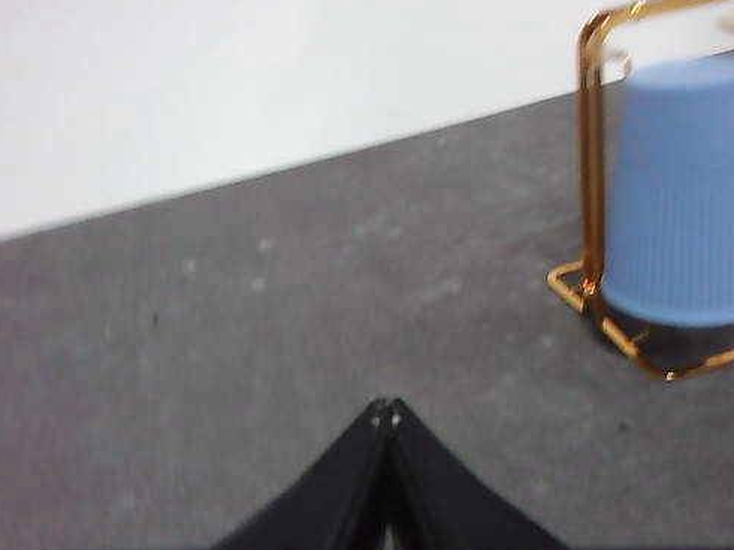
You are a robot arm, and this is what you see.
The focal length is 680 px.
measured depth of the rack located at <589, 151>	14 in
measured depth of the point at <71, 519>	13 in
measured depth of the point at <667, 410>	12 in
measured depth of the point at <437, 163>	26 in
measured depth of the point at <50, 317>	20 in
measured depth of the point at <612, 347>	14 in
